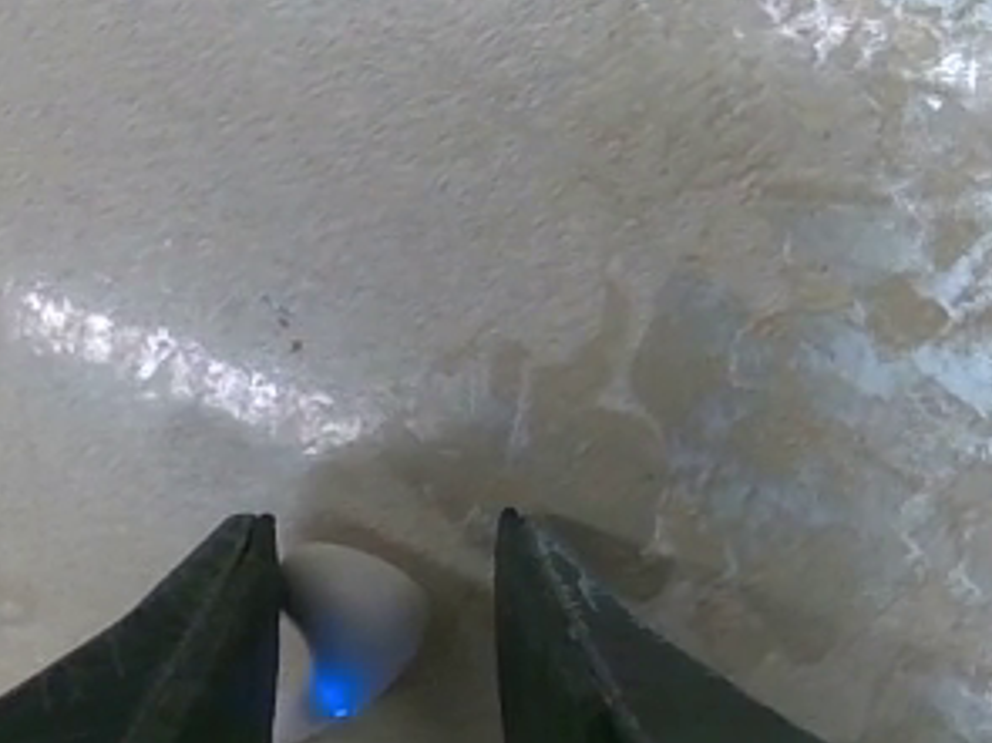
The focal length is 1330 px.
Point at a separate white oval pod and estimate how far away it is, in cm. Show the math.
Pixel: (358, 610)
Opposite edges: (351, 717), (357, 552)
Apparent size = sqrt((357 - 351)**2 + (717 - 552)**2) = 165 px
Real size ~ 1.9 cm
Depth = focal length * real size / apparent size = 1330 * 1.9 / 165 = 15.3 cm
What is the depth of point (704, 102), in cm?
13.9
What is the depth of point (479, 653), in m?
0.16
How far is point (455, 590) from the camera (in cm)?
15.5
